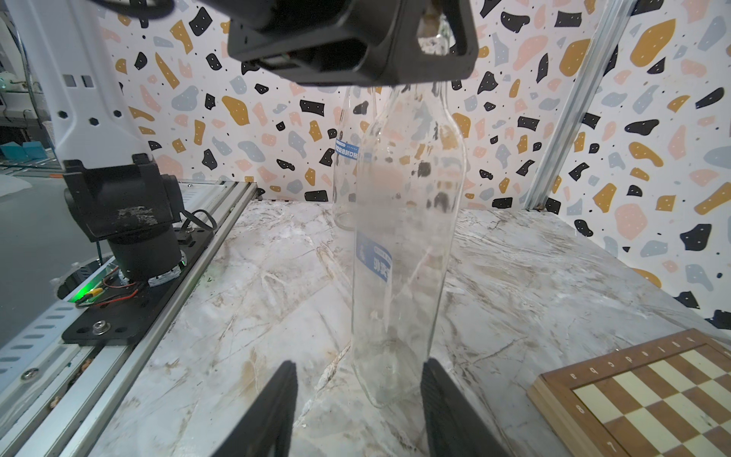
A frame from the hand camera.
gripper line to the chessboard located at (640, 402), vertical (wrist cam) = Down by 13.9 centimetres.
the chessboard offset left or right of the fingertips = Right by 24.4 centimetres.
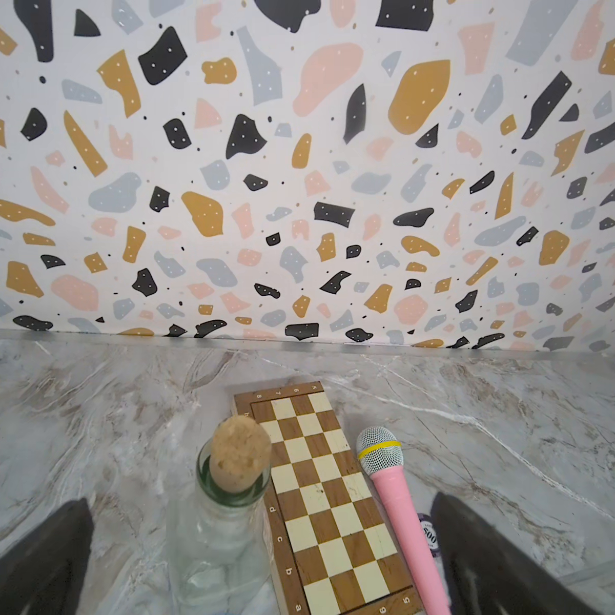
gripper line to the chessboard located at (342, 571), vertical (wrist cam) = Down by 24.9 centimetres.
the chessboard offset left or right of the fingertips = Right by 7.4 centimetres.
